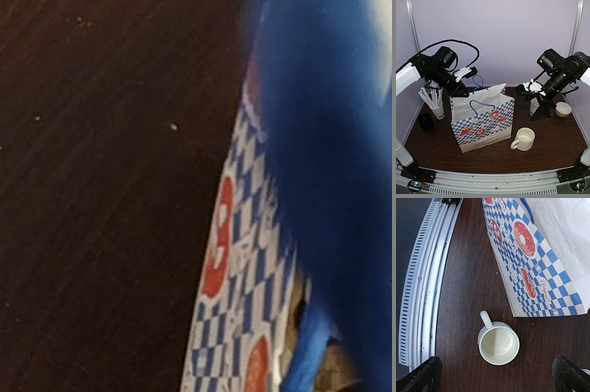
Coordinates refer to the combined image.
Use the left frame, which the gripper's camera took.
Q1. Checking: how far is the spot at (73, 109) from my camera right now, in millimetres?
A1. It's about 434 mm away.

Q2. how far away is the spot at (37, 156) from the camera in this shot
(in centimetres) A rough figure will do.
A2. Roughly 42 cm from the viewpoint.

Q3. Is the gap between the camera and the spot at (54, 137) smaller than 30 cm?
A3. no

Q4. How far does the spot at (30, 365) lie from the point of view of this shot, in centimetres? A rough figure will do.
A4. About 37 cm from the camera.

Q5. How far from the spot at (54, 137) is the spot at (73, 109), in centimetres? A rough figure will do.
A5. Estimated: 3 cm.

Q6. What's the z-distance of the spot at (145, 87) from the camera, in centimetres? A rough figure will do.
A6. That's 43 cm.

